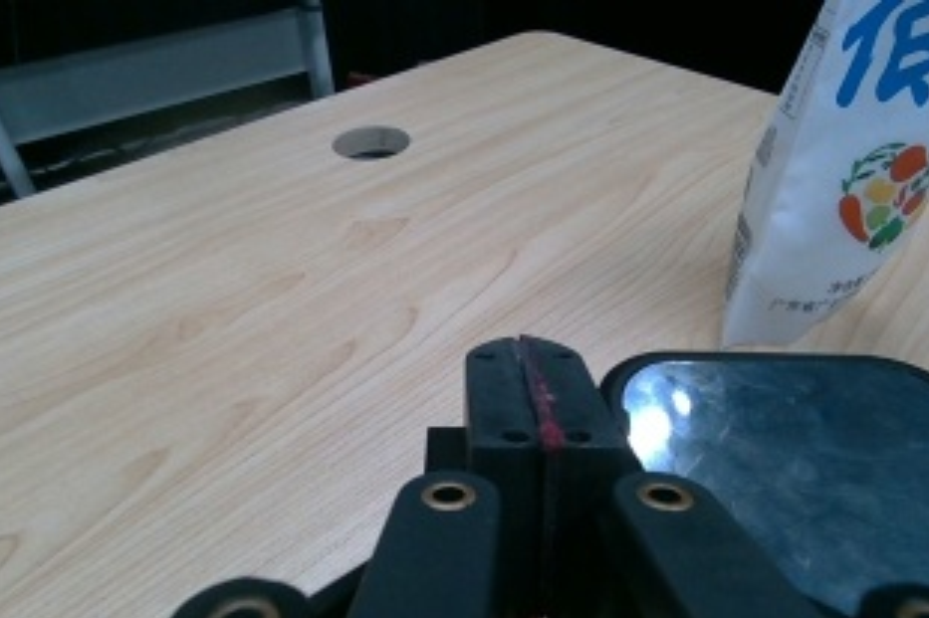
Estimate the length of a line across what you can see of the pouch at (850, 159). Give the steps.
Real size: about 6.3 cm
Edge pixels: (772, 121), (927, 198)
Apparent size = sqrt((927 - 772)^2 + (198 - 121)^2) = 173 px
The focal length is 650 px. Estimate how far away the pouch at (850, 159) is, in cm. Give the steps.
Distance from the camera = focal length * real size / apparent size = 650 * 6.3 / 173 = 23.7 cm
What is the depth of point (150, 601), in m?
0.19
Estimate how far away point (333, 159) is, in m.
0.40
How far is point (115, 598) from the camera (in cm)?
19.1
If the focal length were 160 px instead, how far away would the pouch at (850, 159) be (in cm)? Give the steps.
Distance from the camera = focal length * real size / apparent size = 160 * 6.3 / 173 = 5.8 cm
